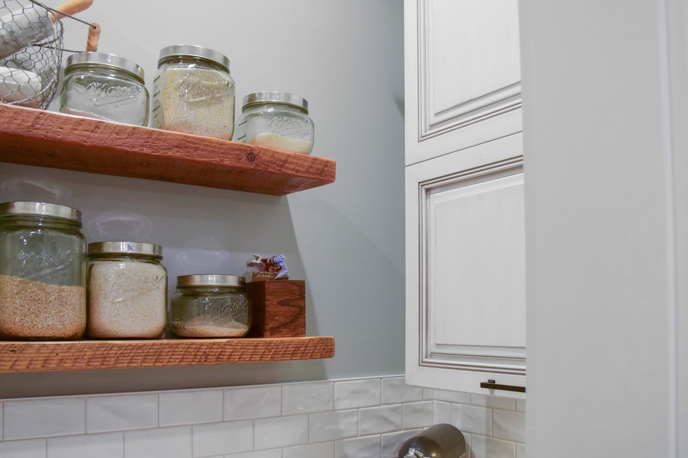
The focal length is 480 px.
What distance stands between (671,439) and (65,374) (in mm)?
1108

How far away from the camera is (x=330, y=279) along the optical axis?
4.64ft

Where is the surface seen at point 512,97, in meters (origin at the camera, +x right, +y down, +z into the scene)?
(0.36, -0.28, 1.02)

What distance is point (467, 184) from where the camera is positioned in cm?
112

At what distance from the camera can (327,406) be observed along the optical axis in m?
1.37

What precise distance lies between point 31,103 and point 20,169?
0.65 feet

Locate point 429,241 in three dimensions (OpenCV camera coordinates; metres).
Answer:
(0.21, 0.03, 1.20)

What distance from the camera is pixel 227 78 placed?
102cm

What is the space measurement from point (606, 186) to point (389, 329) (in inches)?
52.5

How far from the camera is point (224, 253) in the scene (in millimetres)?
1229

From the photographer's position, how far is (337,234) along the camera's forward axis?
145cm

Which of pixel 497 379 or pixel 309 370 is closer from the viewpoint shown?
pixel 497 379

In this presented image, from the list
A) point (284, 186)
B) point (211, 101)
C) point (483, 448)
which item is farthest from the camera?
point (483, 448)

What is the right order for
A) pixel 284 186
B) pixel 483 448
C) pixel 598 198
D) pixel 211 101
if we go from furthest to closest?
pixel 483 448 → pixel 284 186 → pixel 211 101 → pixel 598 198

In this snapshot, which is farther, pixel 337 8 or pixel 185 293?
pixel 337 8

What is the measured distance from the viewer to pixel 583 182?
239 millimetres

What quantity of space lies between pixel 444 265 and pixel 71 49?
981 millimetres

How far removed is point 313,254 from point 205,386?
45 centimetres

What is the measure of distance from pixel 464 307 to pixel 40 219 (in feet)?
2.85

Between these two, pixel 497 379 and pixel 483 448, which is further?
pixel 483 448

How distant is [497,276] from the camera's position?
1032mm

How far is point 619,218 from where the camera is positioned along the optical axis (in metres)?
0.22

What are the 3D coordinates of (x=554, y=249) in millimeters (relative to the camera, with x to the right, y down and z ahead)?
(107, 11, 246)
